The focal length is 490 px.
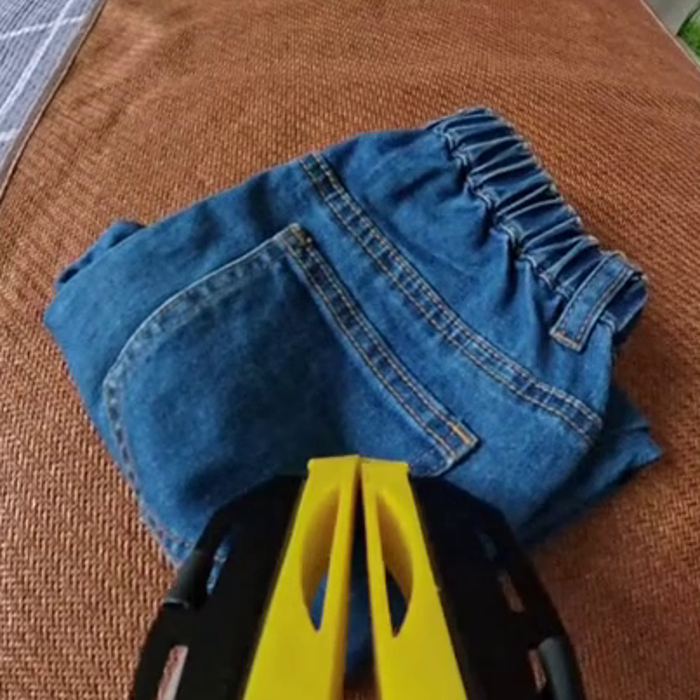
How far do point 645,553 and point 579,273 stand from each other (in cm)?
19.7

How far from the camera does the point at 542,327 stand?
0.28m

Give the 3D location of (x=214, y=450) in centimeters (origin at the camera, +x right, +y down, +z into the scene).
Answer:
(-7.5, 5.3, 26.0)

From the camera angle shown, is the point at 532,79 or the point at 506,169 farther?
the point at 532,79

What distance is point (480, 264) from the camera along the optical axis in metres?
0.31

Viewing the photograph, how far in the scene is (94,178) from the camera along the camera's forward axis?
44.1 centimetres

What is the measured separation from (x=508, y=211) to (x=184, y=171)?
0.30m

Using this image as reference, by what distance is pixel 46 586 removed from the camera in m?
0.26

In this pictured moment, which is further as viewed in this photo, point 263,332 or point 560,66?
point 560,66

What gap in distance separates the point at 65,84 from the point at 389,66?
39.7cm

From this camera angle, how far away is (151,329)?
0.30 meters

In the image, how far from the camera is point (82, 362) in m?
0.30

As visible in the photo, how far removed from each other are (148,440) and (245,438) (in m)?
0.06

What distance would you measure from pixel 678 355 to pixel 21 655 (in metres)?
0.55

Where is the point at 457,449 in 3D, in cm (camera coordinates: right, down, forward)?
(6.1, 5.4, 26.7)

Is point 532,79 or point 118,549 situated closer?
point 118,549

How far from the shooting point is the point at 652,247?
0.42 m

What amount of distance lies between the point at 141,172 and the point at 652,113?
2.020 feet

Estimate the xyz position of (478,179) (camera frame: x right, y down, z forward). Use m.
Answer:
(0.084, -0.116, 0.318)

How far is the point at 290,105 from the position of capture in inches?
19.42

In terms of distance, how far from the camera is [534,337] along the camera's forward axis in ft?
0.91
